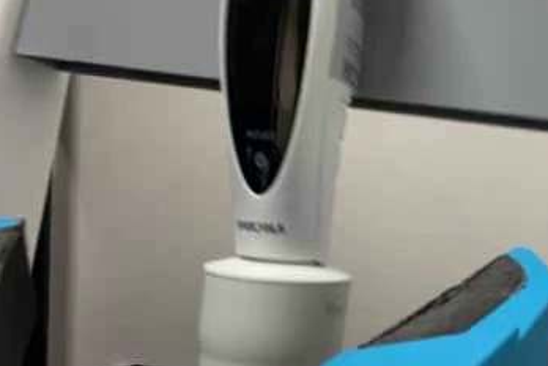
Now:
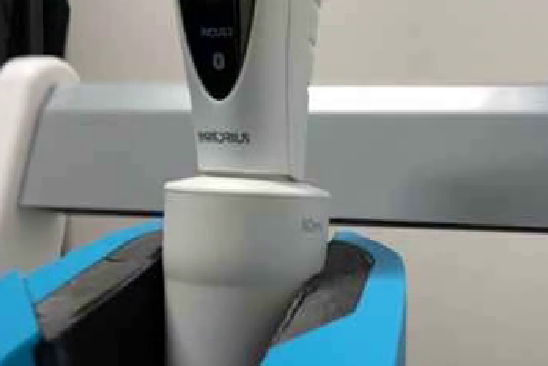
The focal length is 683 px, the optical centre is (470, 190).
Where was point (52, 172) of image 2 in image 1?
[53, 18]
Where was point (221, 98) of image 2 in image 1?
moved
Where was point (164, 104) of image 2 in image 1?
out of view
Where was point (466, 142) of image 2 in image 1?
out of view
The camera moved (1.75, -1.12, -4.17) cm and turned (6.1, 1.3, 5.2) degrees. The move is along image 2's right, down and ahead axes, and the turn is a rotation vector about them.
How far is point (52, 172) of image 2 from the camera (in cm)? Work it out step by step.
Same point in image 1: (53, 18)
Lens distortion: too large to triangulate
Depth by eye ≈ 25.9 cm
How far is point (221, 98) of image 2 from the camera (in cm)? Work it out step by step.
Same point in image 1: it moved, so can't triangulate
Depth by eye ≈ 11.0 cm
